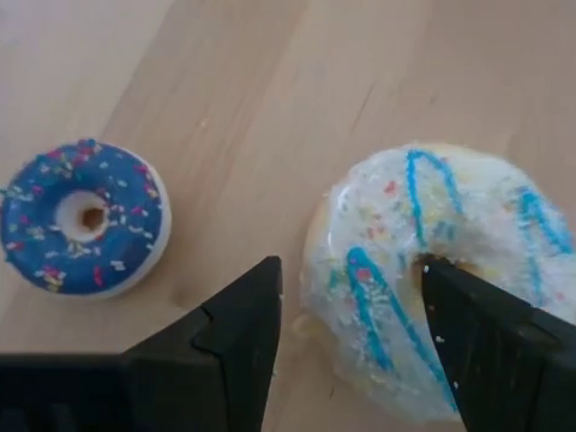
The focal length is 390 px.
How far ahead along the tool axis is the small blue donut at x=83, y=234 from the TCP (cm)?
0.9 cm

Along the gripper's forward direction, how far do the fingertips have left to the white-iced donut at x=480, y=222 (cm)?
1.0 cm

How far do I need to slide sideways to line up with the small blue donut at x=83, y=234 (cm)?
Left by 7.8 cm

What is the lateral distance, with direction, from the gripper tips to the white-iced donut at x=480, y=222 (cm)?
Right by 4.0 cm

